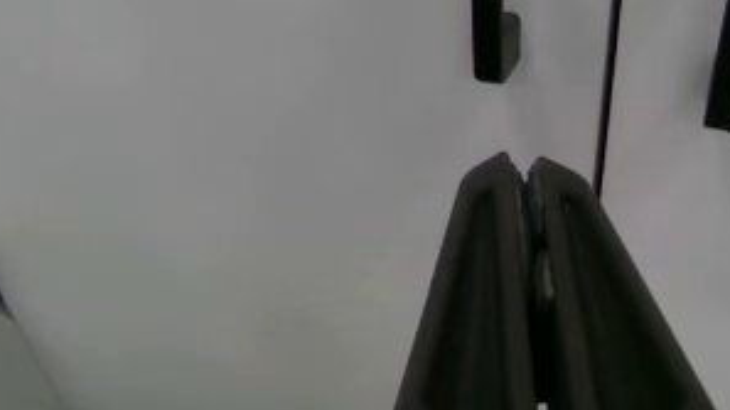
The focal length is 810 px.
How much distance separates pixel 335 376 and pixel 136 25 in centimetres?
22.2

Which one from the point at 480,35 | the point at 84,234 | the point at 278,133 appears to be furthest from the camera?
the point at 84,234

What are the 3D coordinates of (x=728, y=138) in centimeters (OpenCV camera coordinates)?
(12.8, -2.3, 26.9)

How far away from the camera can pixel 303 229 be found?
0.398m

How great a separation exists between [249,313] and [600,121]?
24.7 cm

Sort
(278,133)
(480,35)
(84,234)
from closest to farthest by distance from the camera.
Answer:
(480,35)
(278,133)
(84,234)

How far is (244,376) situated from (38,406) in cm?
24.6

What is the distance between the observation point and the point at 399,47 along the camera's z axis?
307 millimetres

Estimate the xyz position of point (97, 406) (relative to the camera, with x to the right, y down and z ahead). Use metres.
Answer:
(-0.193, 0.150, 0.623)

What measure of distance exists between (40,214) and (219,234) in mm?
127

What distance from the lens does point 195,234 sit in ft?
1.437

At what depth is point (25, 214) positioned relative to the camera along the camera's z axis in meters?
0.495

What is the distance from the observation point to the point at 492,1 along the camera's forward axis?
249 millimetres

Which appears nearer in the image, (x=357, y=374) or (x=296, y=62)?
(x=296, y=62)

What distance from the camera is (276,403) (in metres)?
0.515

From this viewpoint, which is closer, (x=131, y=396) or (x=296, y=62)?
(x=296, y=62)

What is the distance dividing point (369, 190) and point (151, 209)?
0.138m

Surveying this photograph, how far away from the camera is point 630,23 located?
0.258 metres

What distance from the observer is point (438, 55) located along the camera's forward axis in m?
0.301

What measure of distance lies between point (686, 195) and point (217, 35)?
0.652ft

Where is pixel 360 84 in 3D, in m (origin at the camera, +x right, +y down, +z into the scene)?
(0.000, -0.047, 0.326)

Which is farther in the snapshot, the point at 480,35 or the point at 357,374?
the point at 357,374

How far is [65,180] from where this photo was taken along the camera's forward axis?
1.497ft
